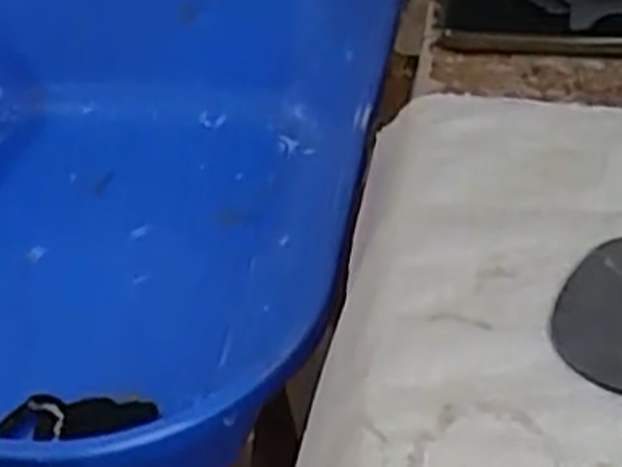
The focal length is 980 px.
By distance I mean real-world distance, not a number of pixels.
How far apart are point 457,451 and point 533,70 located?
0.254m

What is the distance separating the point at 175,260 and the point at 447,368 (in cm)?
49.6

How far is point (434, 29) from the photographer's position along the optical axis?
0.527 meters

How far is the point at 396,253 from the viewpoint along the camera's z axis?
39.2 centimetres

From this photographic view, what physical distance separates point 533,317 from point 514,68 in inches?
7.62

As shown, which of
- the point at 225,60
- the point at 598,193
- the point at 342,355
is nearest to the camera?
the point at 342,355

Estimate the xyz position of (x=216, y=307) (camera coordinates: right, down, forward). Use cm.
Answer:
(-7.4, 5.8, 77.4)

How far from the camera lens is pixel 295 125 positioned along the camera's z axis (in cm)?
89.9

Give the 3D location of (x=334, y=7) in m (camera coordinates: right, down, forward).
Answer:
(0.021, -0.200, 0.862)

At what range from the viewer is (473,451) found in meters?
0.308

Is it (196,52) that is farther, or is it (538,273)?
(196,52)

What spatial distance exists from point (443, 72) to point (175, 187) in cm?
42.3

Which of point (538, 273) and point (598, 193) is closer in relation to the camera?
point (538, 273)

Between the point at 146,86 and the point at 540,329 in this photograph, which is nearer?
the point at 540,329

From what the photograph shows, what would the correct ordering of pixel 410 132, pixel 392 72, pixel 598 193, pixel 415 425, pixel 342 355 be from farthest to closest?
1. pixel 392 72
2. pixel 410 132
3. pixel 598 193
4. pixel 342 355
5. pixel 415 425

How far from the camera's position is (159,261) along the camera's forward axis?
0.810 meters

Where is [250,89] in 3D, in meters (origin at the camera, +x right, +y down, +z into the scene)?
(-0.057, -0.134, 0.917)

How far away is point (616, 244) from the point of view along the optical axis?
377 millimetres

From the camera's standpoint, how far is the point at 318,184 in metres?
0.860

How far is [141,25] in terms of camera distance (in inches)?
36.98

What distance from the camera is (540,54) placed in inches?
19.81

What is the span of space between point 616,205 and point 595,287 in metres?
0.060

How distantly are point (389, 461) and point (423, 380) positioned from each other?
0.115ft
